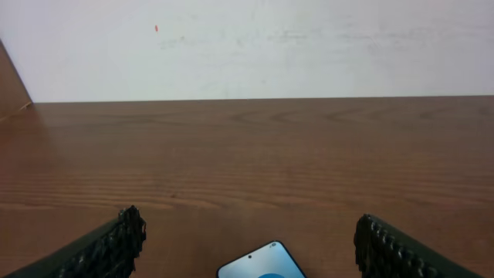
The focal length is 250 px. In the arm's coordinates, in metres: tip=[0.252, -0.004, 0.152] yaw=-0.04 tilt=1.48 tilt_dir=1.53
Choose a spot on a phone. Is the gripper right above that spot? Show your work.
Phone: at (268, 262)
Where the gripper would land: below the picture
Gap right in the picture ≈ 0.017 m
Gap up in the picture ≈ 0.084 m
Picture right, in the arm's axes = (cos(yaw), sin(yaw)) = (cos(-0.04), sin(-0.04)) = (0.999, -0.040)
Picture up, in the arm's axes = (-sin(yaw), cos(yaw)) = (0.040, 0.999)
Move = gap right * picture right + gap up * picture up = 0.017 * (0.999, -0.040) + 0.084 * (0.040, 0.999) = (0.020, 0.083) m
Target = tip + move = (0.252, -0.004) + (0.020, 0.083) = (0.272, 0.079) m
Length of the move = sqrt(0.020^2 + 0.083^2) = 0.085 m
Lined up (within 0.02 m)? 0.085 >= 0.02, so no
